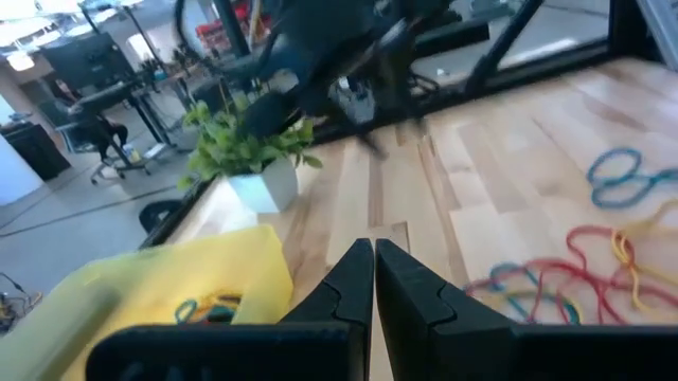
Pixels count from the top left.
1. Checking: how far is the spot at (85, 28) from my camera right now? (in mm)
The depth is 3692 mm.
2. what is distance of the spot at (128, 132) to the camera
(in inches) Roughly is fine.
154 in from the camera.
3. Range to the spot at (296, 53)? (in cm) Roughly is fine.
About 25 cm.
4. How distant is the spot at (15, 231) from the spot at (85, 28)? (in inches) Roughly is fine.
Around 90 in.
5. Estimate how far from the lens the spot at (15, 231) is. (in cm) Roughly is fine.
It's about 356 cm away.
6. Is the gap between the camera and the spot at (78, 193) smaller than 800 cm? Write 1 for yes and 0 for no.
1
